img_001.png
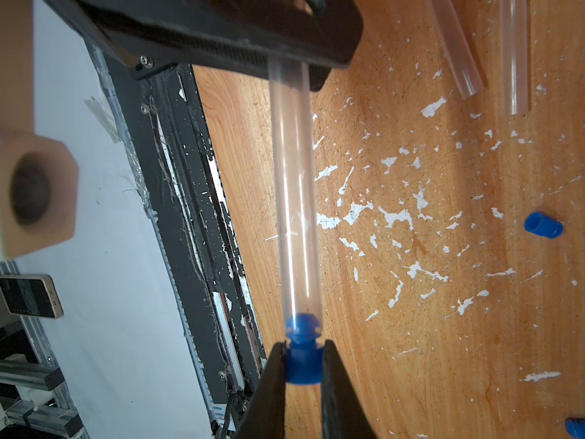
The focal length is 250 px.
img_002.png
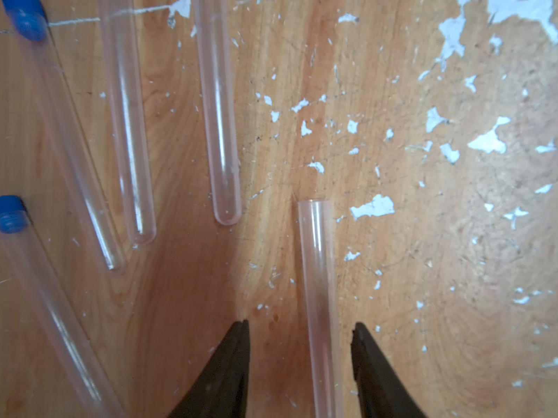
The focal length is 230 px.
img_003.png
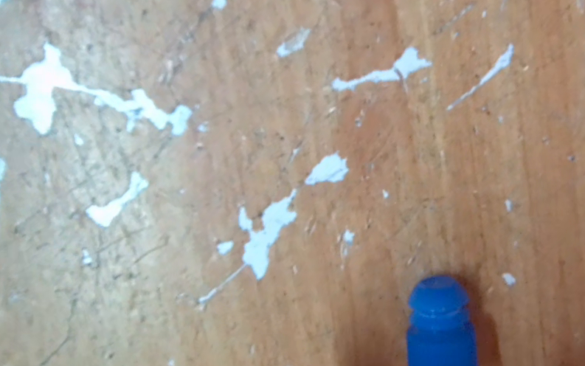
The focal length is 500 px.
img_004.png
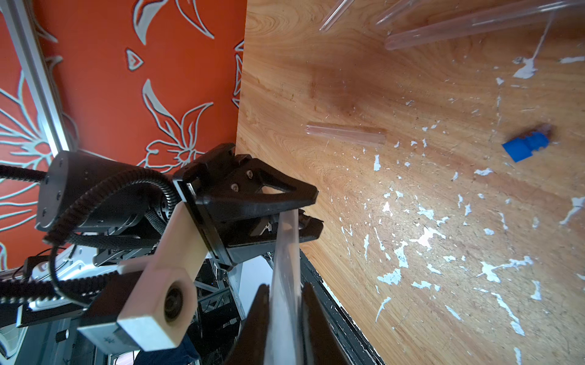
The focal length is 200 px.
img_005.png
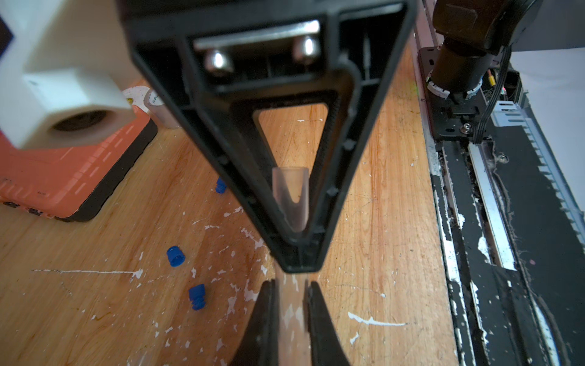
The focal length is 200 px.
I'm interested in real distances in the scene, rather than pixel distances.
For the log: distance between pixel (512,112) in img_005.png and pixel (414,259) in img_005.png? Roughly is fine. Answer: 25 cm
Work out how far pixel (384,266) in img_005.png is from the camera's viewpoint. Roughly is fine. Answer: 21 cm
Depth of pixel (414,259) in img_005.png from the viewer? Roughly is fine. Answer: 21 cm
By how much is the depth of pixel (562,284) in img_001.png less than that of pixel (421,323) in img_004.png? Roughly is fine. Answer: 4 cm
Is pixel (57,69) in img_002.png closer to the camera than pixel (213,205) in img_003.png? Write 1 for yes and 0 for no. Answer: 0
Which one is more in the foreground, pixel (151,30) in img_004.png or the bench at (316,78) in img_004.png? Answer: the bench at (316,78) in img_004.png
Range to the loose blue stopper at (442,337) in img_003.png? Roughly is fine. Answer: 11 cm
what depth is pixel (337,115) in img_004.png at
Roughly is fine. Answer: 31 cm
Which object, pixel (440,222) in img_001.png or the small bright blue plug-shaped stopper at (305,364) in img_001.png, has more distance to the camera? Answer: pixel (440,222) in img_001.png
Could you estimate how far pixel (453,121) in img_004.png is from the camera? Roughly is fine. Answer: 20 cm
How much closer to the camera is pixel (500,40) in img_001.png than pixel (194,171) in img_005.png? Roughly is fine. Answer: 15 cm
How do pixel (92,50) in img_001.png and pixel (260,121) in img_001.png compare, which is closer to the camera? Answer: pixel (260,121) in img_001.png
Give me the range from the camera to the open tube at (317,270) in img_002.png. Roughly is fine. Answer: 12 cm
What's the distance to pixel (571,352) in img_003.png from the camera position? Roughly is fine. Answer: 12 cm
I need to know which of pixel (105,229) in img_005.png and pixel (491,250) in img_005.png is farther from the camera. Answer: pixel (105,229) in img_005.png
